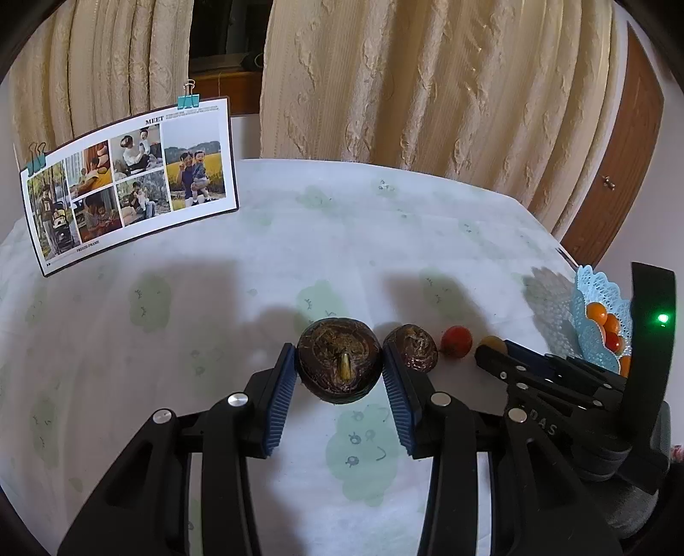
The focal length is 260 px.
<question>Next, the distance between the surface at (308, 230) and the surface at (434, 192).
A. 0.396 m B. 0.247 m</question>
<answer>B.</answer>
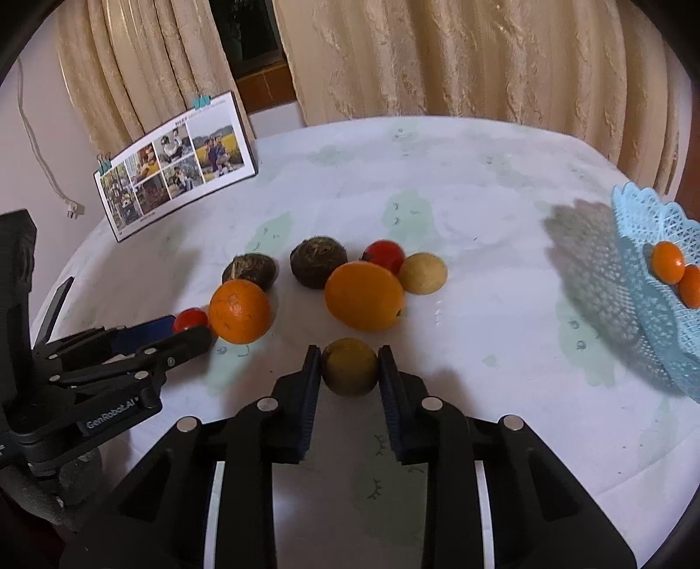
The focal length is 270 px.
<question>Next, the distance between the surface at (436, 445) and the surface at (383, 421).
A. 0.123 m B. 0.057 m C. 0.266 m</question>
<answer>B.</answer>
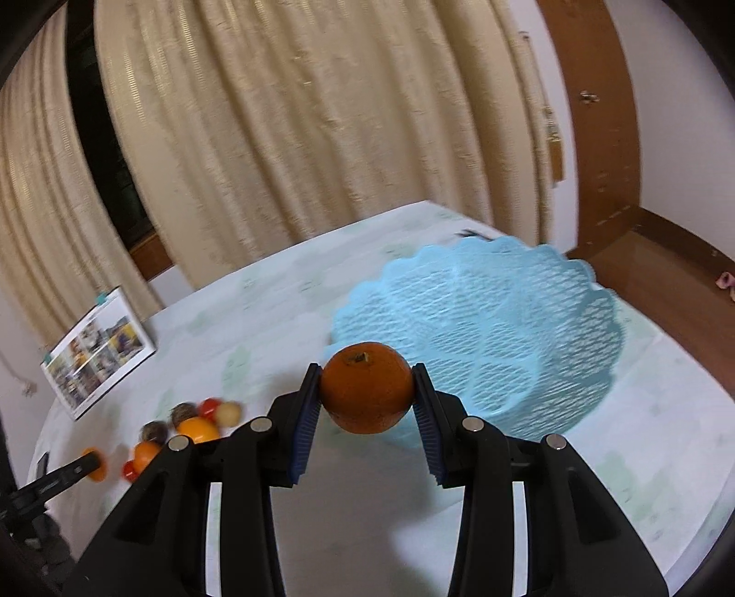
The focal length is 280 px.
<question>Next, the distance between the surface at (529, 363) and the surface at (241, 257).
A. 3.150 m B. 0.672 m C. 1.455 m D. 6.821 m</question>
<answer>B.</answer>
